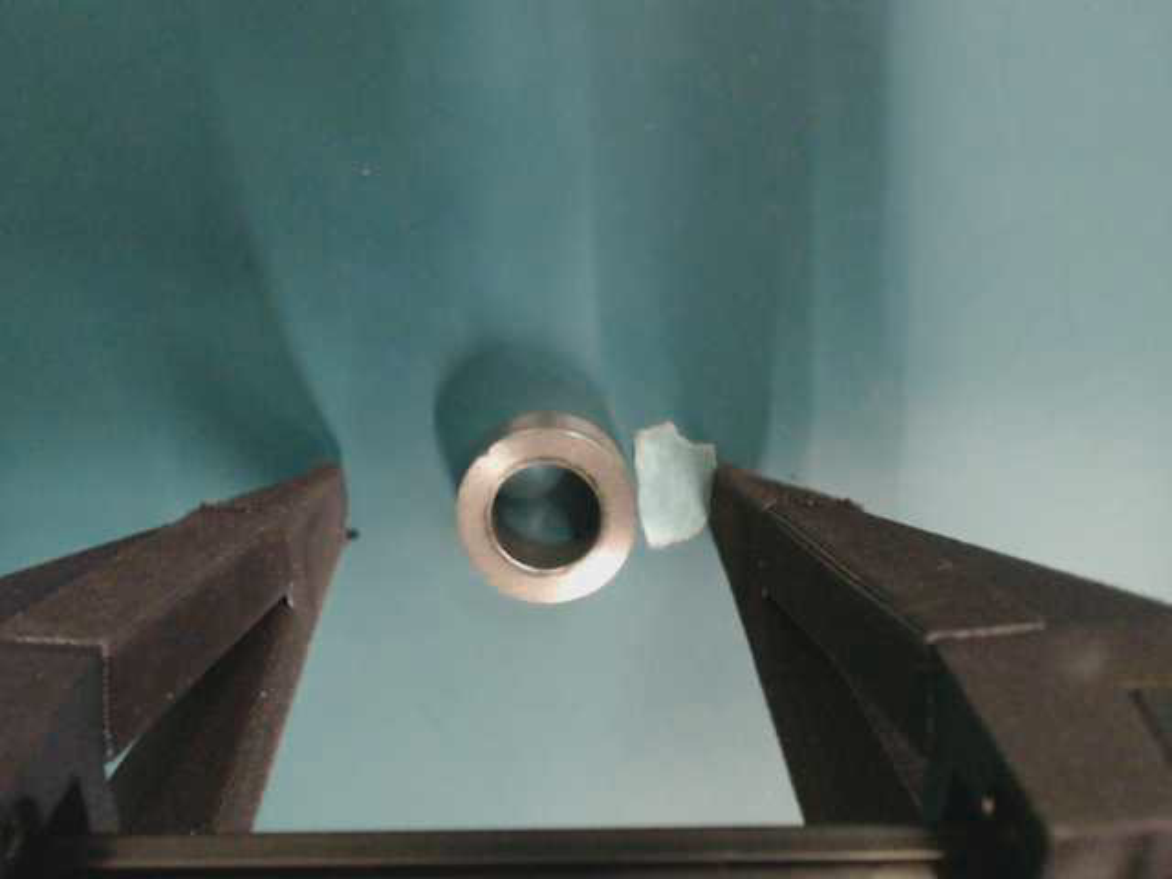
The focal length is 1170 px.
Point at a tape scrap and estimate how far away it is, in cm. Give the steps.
Position in the image: (672, 484)
Edges: (671, 421), (683, 541)
Size in pixels = √((683 − 671)² + (541 − 421)²) = 121 px
Actual size ≈ 1.8 cm
Depth = focal length × actual size / size in pixels = 1170 × 1.8 / 121 = 17.4 cm
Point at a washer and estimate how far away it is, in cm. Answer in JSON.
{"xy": [546, 508], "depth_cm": 16.7}
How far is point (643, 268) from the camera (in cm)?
15.7
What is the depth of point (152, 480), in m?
0.164
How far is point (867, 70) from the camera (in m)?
0.150
